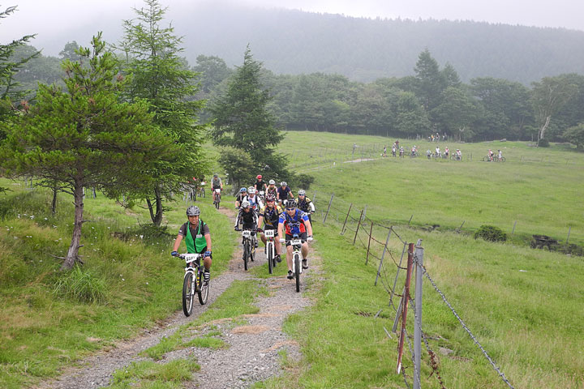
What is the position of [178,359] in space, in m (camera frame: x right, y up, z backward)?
(-1.96, -2.84, -7.25)

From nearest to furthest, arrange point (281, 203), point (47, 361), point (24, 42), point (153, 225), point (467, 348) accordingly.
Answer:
1. point (47, 361)
2. point (467, 348)
3. point (24, 42)
4. point (153, 225)
5. point (281, 203)

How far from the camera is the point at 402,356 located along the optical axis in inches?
285

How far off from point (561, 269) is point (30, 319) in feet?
83.9

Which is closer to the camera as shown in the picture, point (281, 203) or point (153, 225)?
point (153, 225)

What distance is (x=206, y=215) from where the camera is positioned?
25.1 meters

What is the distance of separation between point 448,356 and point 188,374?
4.91 meters

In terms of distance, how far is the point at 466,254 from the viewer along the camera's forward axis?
25.5 m

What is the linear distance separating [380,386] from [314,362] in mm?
1251

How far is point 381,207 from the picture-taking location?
135ft

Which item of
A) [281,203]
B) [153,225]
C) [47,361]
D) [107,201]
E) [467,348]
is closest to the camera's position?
[47,361]

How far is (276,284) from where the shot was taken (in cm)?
1276

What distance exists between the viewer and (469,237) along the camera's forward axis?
30.9 metres

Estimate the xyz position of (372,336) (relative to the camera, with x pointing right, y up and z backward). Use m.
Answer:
(1.56, -2.75, -8.15)

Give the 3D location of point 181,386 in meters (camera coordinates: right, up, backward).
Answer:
(-1.67, -2.89, -6.34)

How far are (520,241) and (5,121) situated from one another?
32896 millimetres

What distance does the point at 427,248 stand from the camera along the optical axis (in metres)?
26.4

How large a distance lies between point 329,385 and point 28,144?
8.27 metres

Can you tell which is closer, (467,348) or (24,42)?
(467,348)

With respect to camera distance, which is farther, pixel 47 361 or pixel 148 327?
pixel 148 327

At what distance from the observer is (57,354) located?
23.9ft

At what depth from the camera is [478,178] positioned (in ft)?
184

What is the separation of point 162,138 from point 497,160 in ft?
240
